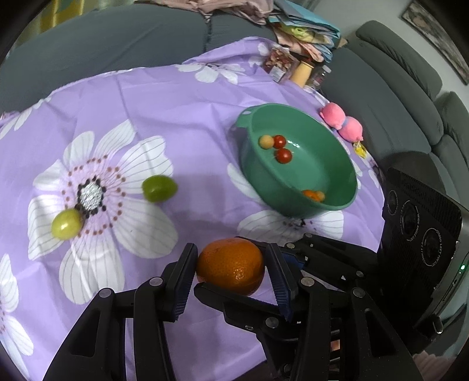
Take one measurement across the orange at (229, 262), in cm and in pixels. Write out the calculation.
Real size ≈ 4.2 cm
Opposite edges: (201, 252), (264, 274)
Apparent size = sqrt((264 - 201)^2 + (274 - 252)^2) = 67 px
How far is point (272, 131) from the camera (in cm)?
32.2
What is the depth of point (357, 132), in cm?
49.0
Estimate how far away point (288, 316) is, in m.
0.067
